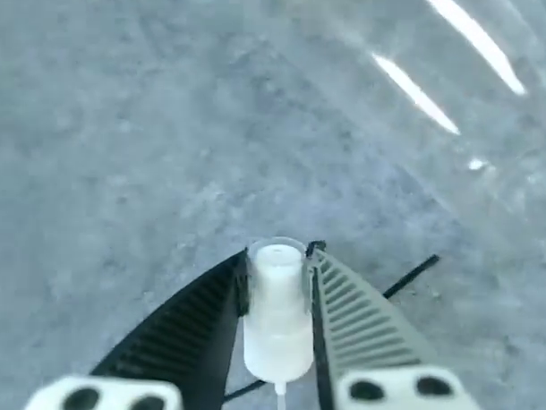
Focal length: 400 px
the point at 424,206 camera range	128 millimetres
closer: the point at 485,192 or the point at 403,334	the point at 403,334
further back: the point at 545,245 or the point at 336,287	the point at 545,245
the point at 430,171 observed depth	123 millimetres
